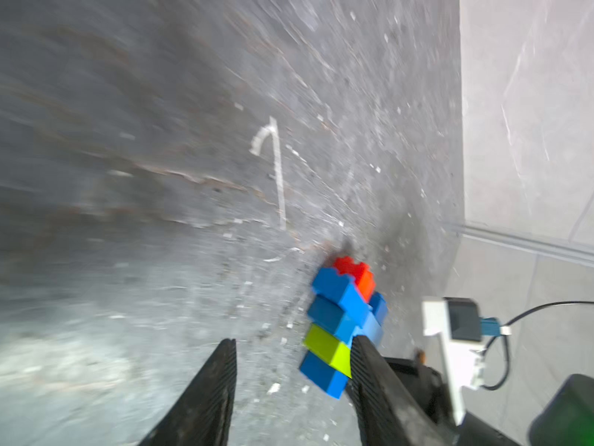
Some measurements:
- please estimate depth for the blue block at (339, 320)
Answer in centimetres. Tell me briefly.
- Depth: 21.0 cm.
- please estimate depth for point (111, 140)
Answer in centimetres. Tell me briefly.
- Depth: 9.6 cm.
- please estimate depth for point (29, 354)
Answer in centimetres. Tell me briefly.
- Depth: 9.2 cm.
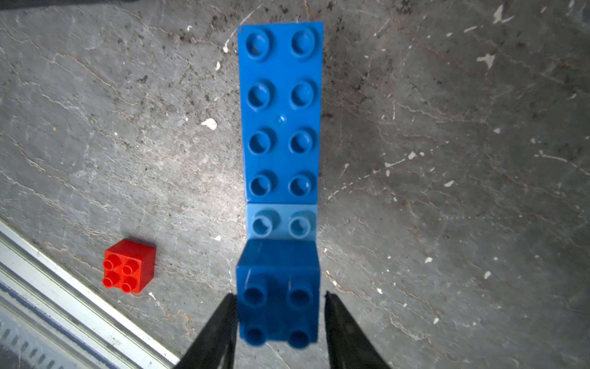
- please estimate depth for the blue square brick at (277, 306)
Answer in centimetres. Tell me briefly.
- Depth: 8.1 cm.
- please estimate depth for the small red brick at (129, 266)
Answer in centimetres. Tell me briefly.
- Depth: 16.6 cm.
- please estimate depth for point (167, 137)
Answer in centimetres. Tell me briefly.
- Depth: 16.4 cm.
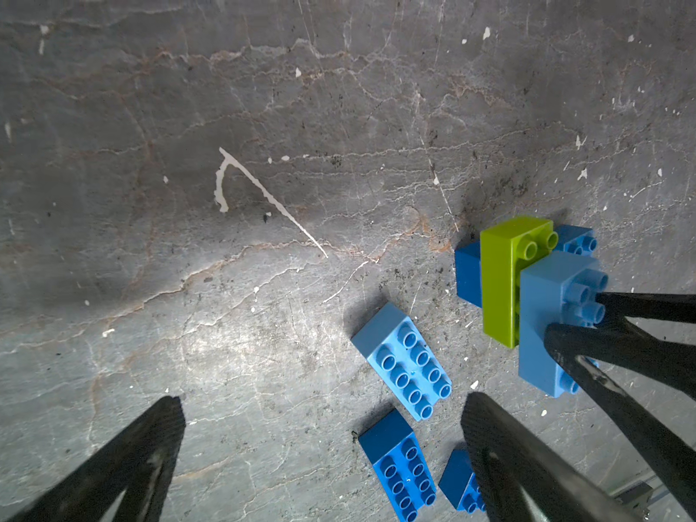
- please estimate depth for the started heart at (493, 289)
Answer in centimetres. Tell me briefly.
- Depth: 17.3 cm.
- please estimate depth for point (217, 419)
Answer in centimetres. Tell me briefly.
- Depth: 14.7 cm.
- please estimate depth for point (413, 363)
Answer in centimetres. Tell me briefly.
- Depth: 17.2 cm.
